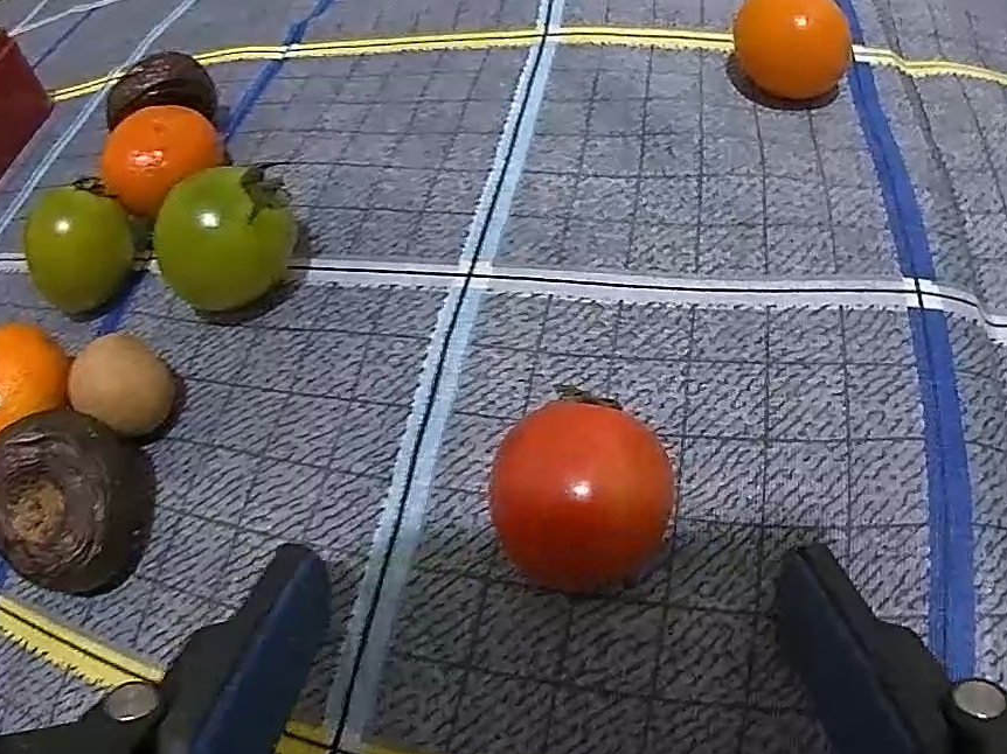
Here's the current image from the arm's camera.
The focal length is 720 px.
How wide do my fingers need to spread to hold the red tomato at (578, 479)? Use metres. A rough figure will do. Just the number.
0.03

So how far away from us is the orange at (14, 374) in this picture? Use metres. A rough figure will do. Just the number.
0.13

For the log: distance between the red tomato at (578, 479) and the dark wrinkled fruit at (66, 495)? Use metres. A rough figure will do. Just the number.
0.11

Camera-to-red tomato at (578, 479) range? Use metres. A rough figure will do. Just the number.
0.11

